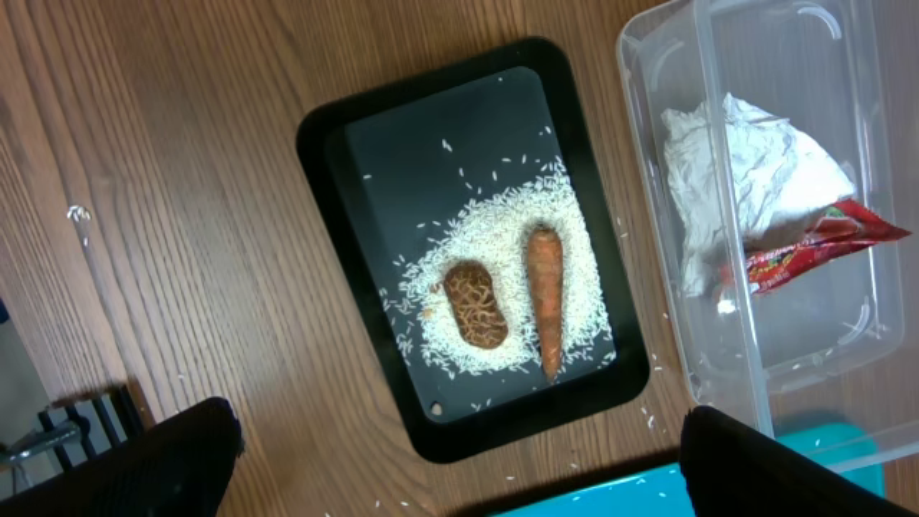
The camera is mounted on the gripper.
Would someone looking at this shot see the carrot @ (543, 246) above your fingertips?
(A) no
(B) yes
(B) yes
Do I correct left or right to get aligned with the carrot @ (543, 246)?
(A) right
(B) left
(A) right
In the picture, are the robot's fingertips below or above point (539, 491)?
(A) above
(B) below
(A) above
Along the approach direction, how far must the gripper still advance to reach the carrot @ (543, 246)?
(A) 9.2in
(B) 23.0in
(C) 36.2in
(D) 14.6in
(A) 9.2in
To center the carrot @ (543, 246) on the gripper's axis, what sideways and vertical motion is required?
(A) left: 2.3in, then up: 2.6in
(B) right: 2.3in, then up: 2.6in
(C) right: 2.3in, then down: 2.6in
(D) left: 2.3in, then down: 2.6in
(C) right: 2.3in, then down: 2.6in
